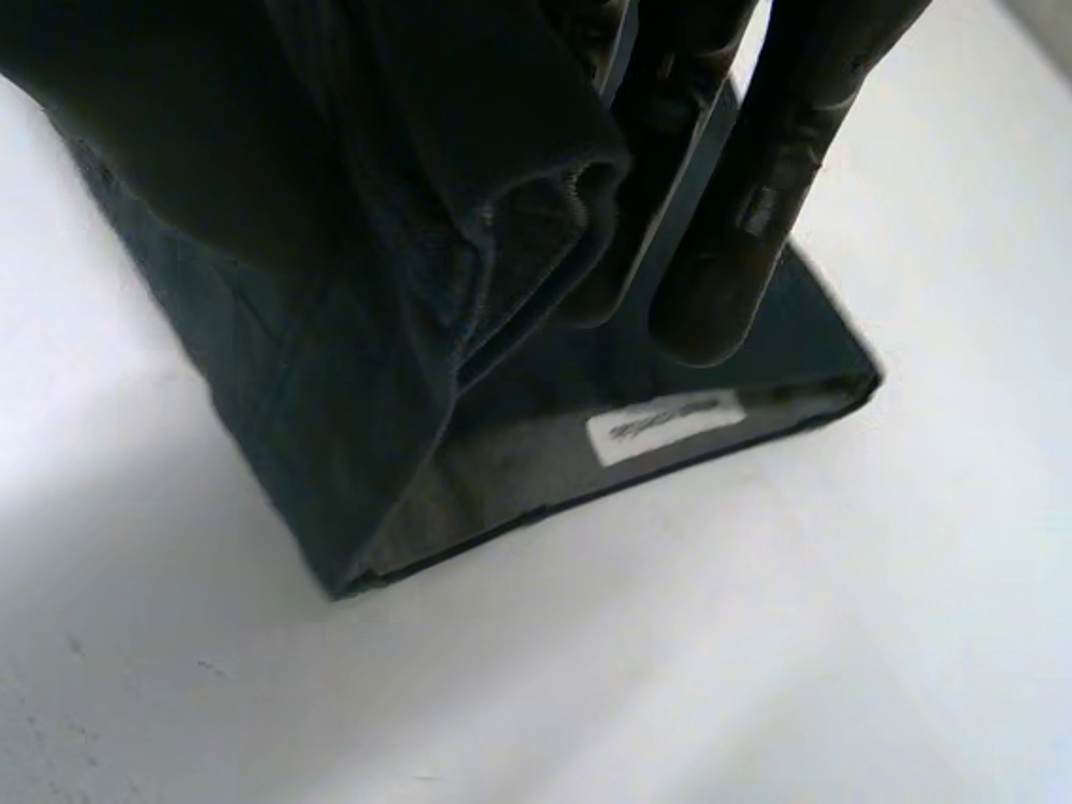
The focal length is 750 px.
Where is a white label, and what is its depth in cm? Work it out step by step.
Position in the image: (663, 429)
Edges: (658, 398), (673, 443)
Span in the image = √((673 - 658)² + (443 - 398)²) = 47 px
True span ≈ 1.7 cm
Depth = focal length · true span / span in the image = 750 · 1.7 / 47 = 27.1 cm
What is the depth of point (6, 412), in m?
0.19
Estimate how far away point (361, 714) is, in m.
0.19
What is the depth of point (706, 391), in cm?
28.4
